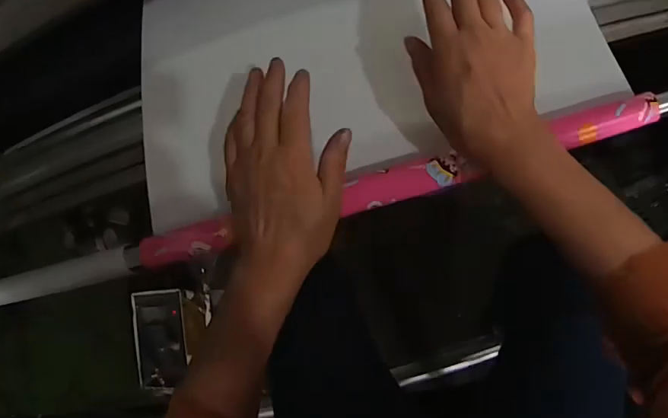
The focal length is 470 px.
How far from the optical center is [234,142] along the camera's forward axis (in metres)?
0.35

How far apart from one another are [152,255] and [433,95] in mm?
279

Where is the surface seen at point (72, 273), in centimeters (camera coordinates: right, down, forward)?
(-25.5, 6.8, 39.9)

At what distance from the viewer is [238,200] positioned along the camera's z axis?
343mm

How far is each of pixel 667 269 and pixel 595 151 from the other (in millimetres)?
541

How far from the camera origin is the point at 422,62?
1.066 ft

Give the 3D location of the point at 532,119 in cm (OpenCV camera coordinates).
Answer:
(13.8, -6.2, 30.2)

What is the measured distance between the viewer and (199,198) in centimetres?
42.2

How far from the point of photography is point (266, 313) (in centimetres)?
32.9

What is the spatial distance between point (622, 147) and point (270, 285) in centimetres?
68.5

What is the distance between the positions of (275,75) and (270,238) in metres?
0.12

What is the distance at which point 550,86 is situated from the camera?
0.37 m

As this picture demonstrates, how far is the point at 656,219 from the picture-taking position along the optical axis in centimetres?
74.9

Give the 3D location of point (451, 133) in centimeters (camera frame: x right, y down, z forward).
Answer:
(8.4, -5.4, 32.3)

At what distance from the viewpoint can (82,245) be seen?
82.9 centimetres

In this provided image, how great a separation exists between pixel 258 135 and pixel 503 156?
17.5cm

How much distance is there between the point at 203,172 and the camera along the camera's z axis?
0.43 metres
